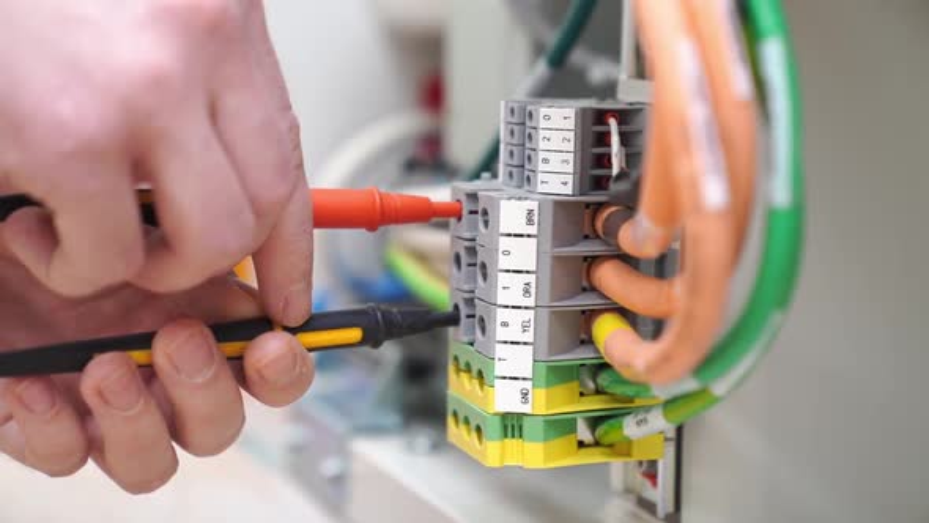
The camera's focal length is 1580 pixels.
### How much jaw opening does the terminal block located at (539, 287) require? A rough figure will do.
2 inches.

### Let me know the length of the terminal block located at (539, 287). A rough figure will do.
3 inches.

